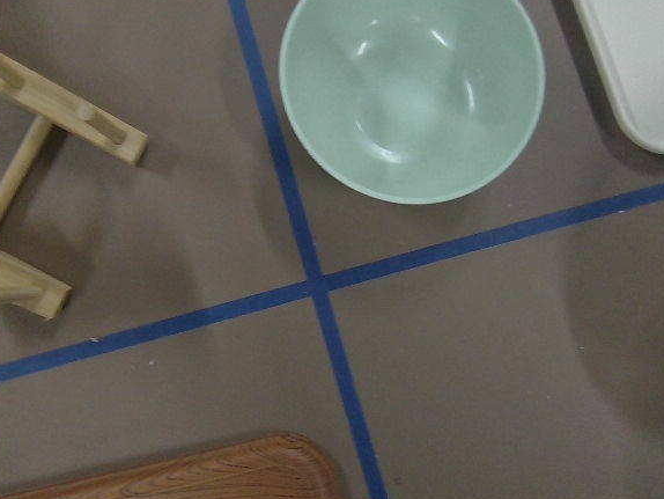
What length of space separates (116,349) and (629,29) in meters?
0.366

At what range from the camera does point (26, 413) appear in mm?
317

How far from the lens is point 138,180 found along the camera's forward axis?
325mm

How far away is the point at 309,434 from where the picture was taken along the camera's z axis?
12.47 inches

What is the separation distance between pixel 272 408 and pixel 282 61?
0.194 meters

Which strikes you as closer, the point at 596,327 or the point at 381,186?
the point at 381,186

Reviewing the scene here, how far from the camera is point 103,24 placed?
33.0 cm

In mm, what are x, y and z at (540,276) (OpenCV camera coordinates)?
(125, 16, 322)

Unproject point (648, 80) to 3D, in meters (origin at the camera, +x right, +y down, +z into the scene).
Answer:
(0.192, -0.103, 0.325)

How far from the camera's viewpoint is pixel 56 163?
325 mm

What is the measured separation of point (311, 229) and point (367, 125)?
7.0cm

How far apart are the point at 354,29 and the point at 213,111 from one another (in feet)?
0.317

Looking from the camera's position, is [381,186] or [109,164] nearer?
[381,186]

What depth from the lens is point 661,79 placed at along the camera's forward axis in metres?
0.326

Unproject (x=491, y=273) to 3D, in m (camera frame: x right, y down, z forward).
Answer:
(0.096, 0.015, 0.322)

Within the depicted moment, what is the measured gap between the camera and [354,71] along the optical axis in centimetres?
31.2

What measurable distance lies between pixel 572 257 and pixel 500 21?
143mm

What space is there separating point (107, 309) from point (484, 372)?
0.228 meters

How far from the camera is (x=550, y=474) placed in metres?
0.316

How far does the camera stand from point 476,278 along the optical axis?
1.056 feet

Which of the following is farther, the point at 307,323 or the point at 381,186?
the point at 307,323
